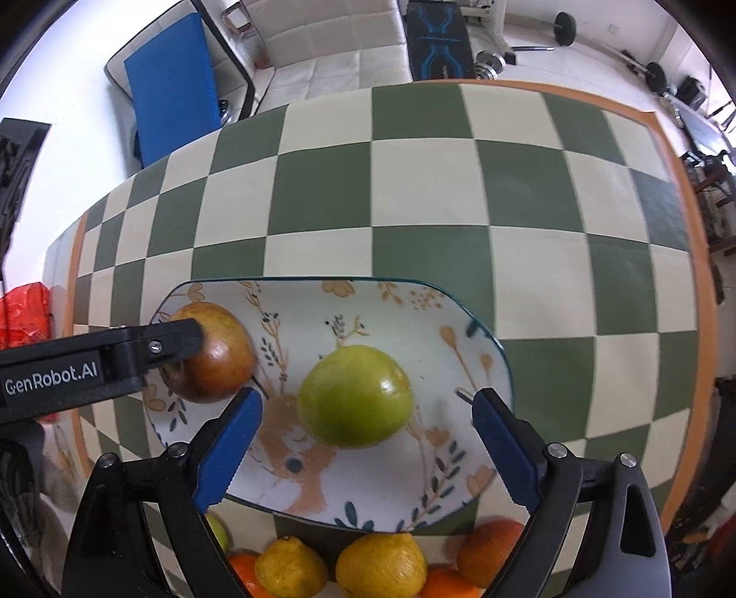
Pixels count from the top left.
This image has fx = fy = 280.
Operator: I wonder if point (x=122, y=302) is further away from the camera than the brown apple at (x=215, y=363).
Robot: yes
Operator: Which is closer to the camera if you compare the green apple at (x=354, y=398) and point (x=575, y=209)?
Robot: the green apple at (x=354, y=398)
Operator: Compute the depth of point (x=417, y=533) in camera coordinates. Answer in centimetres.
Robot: approx. 16cm
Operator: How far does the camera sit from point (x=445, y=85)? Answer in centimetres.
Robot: approx. 18cm
